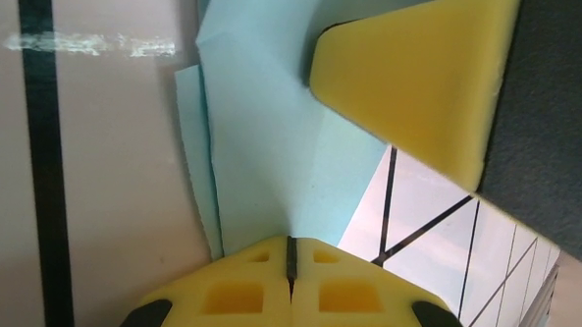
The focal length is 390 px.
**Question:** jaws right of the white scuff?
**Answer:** Yep.

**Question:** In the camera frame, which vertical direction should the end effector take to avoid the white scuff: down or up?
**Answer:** Down.

